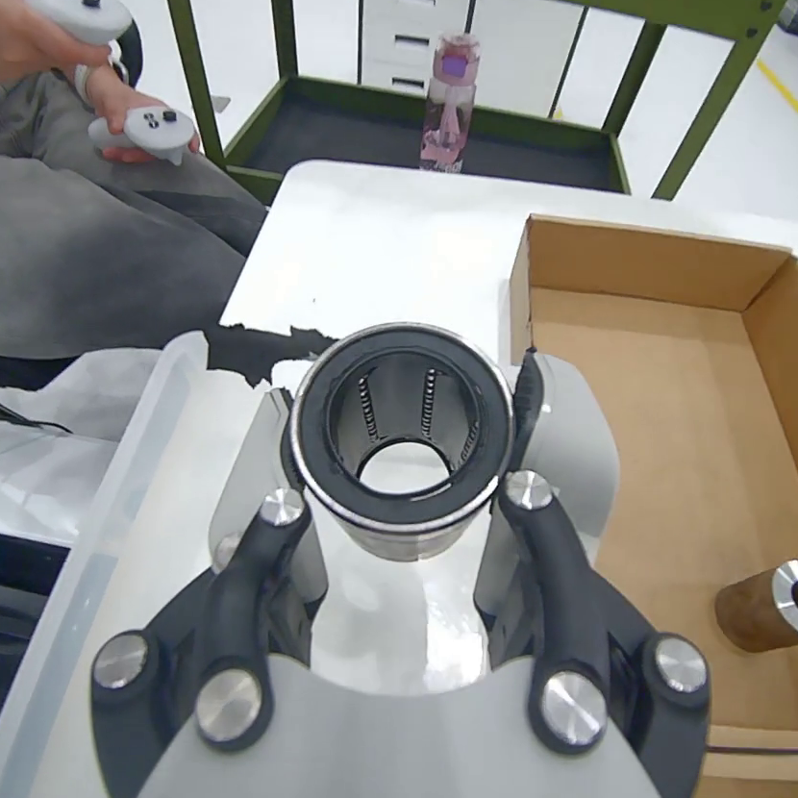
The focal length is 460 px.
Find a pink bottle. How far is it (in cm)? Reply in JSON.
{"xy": [450, 101], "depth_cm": 69.9}
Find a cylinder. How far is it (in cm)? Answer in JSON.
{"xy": [780, 607], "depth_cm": 21.5}
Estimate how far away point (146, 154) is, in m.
0.51
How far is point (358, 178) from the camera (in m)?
0.48
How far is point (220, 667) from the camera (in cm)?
6.2
